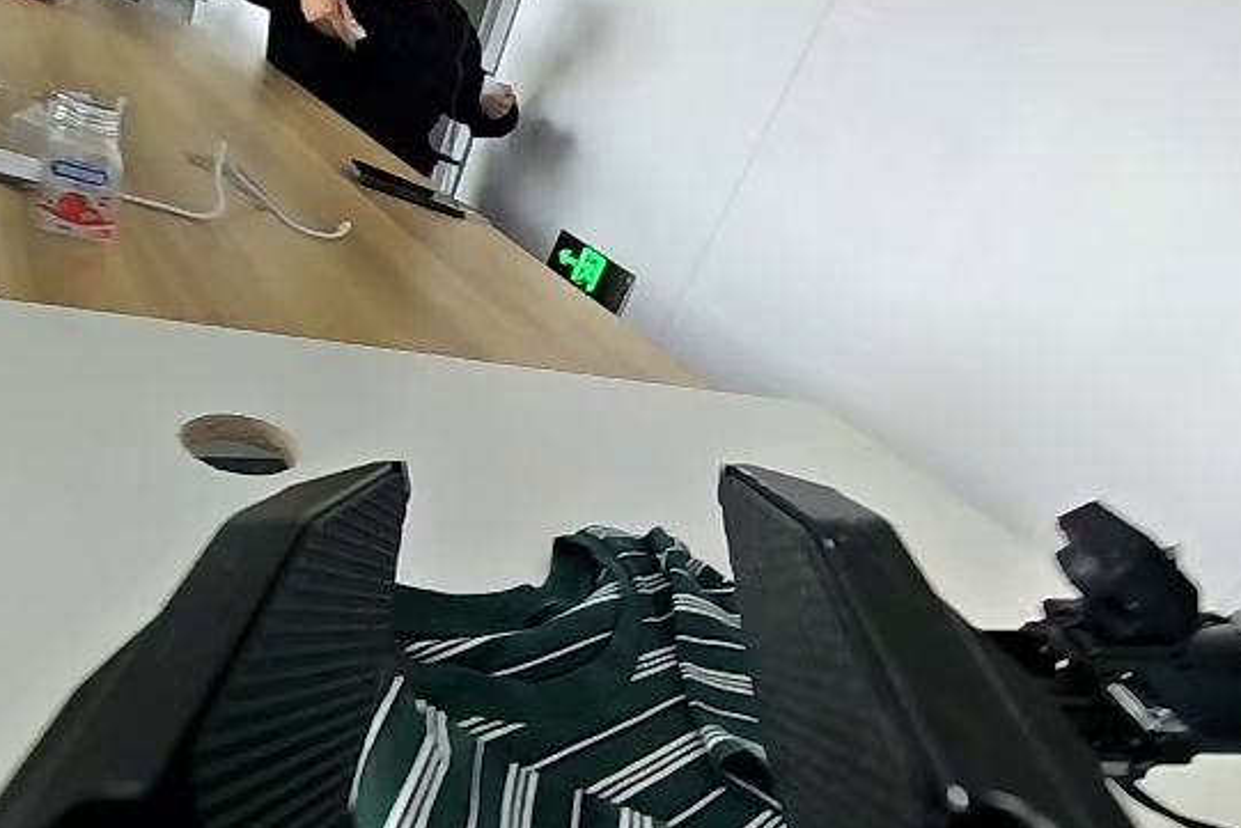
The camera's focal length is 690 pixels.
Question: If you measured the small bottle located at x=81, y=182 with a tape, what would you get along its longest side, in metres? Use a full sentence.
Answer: Based on the photo, the length of the small bottle located at x=81, y=182 is estimated at 0.080 metres.

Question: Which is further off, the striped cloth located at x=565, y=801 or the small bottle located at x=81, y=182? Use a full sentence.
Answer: From the camera's viewpoint, the farther of the striped cloth located at x=565, y=801 and the small bottle located at x=81, y=182 is the small bottle.

